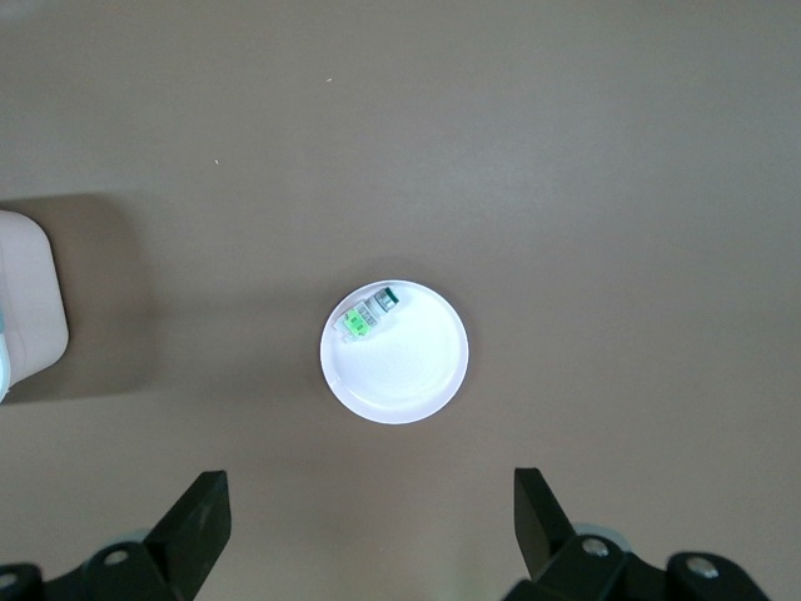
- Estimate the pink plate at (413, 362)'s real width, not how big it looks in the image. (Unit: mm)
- 186 millimeters
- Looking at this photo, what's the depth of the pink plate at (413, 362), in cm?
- 62.2 centimeters
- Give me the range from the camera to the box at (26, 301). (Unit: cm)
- 53.4 centimeters
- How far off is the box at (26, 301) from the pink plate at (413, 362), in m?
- 0.448 meters
